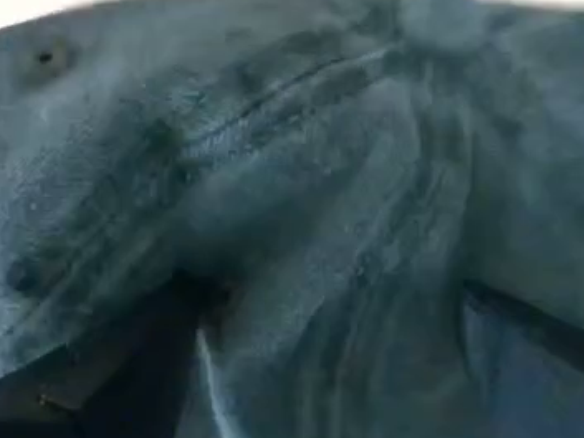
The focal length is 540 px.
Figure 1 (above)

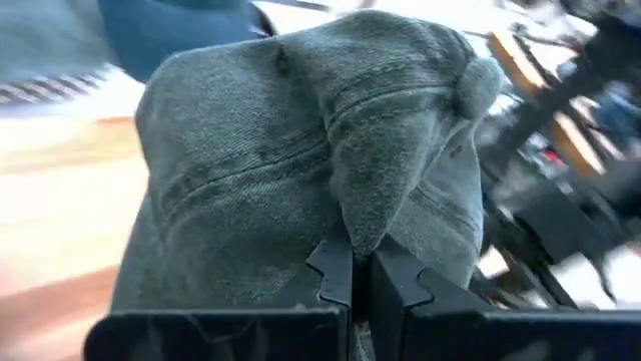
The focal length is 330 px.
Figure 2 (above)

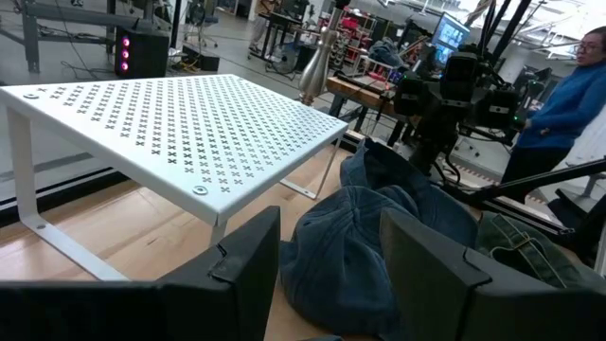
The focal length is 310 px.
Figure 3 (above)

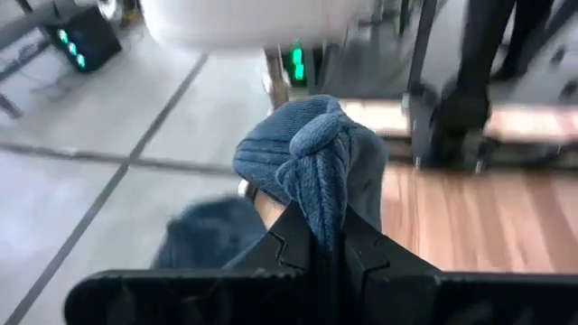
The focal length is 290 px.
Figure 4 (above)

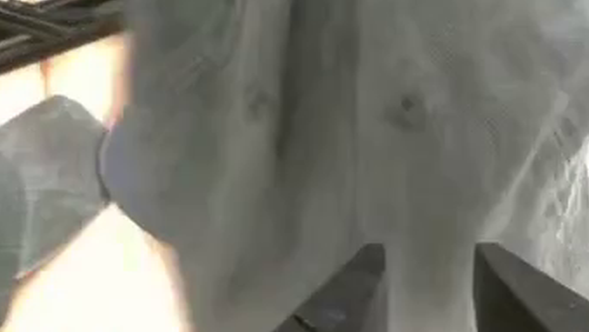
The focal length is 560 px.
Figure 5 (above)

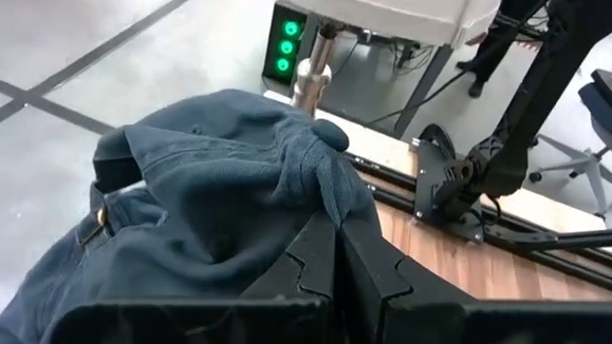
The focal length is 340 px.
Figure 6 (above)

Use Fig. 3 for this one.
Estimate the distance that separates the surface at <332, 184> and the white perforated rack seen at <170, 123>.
~0.349 metres.
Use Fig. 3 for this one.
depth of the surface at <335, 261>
~0.298 metres.
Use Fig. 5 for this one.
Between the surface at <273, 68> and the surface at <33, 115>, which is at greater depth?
The surface at <33, 115>.
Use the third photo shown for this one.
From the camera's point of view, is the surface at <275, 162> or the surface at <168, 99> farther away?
The surface at <168, 99>.
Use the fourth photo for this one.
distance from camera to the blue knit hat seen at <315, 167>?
~0.093 metres.
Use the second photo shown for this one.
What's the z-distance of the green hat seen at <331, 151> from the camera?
~0.101 metres.
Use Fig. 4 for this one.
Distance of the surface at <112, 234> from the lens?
~1.616 metres.
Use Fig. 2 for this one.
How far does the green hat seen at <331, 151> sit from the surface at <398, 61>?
~0.032 metres.
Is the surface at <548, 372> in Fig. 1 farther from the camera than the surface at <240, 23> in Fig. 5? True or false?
False.
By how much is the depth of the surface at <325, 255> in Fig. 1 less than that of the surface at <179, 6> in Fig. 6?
2.469 metres.
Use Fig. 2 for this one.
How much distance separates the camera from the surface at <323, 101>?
~0.098 metres.
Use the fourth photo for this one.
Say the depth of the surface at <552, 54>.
~2.057 metres.
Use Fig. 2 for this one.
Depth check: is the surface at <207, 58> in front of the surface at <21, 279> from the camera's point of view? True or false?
True.
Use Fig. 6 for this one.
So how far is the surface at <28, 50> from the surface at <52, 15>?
~0.404 metres.
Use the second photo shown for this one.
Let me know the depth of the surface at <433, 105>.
~0.093 metres.
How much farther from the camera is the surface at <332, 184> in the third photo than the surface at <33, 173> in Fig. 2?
0.232 metres.
